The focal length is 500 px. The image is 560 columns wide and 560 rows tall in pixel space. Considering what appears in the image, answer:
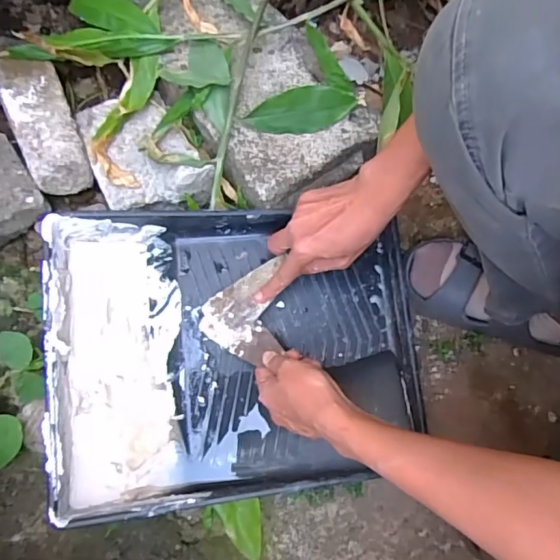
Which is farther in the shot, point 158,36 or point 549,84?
point 158,36

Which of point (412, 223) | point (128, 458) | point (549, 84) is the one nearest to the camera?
point (549, 84)

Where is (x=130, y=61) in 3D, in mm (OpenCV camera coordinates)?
(-168, -246, 581)

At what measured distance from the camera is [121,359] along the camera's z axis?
0.521 m

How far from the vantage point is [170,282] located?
53.2cm

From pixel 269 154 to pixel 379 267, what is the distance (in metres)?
0.172

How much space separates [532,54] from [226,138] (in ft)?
1.193

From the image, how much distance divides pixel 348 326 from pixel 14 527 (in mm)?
383

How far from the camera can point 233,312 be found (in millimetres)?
519

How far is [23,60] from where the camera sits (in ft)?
1.909

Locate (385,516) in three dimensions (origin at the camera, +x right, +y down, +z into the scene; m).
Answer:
(0.110, 0.248, 0.511)

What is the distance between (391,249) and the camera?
54.1 cm

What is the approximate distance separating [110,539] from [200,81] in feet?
1.542

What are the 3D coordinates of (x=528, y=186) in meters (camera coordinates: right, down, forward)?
(0.128, -0.048, 0.253)

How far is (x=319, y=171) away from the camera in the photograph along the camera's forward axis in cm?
54.5

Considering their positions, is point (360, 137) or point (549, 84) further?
point (360, 137)

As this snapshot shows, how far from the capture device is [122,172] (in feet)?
1.838

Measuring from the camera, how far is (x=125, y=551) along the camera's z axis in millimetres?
477

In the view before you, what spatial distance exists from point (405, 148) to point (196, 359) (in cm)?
28.7

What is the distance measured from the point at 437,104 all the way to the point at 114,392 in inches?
15.94

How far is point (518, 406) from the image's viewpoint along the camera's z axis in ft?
1.830

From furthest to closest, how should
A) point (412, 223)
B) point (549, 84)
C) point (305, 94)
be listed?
point (412, 223), point (305, 94), point (549, 84)

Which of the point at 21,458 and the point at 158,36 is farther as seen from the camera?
the point at 158,36
